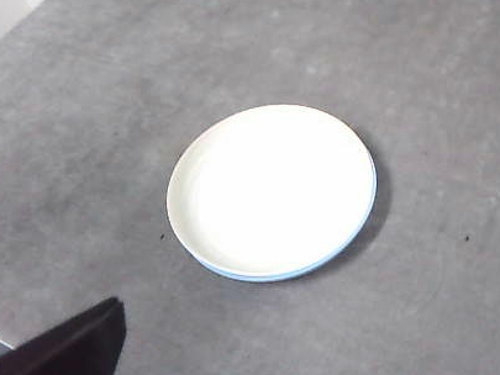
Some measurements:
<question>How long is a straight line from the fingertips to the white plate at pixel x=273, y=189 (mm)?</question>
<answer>439 millimetres</answer>
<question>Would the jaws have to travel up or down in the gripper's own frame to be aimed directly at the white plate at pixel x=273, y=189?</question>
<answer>down</answer>
